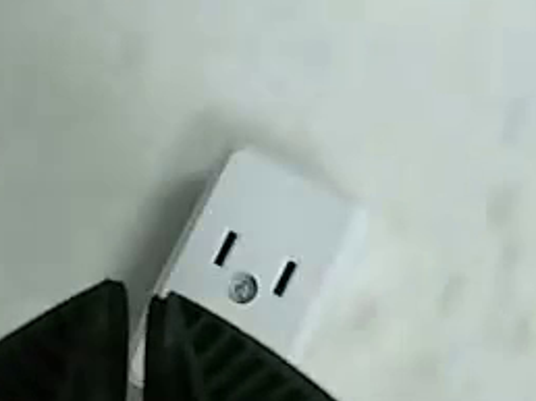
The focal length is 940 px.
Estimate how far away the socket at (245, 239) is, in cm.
18.2
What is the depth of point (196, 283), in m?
0.185
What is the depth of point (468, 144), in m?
0.189
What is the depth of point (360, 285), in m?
0.190
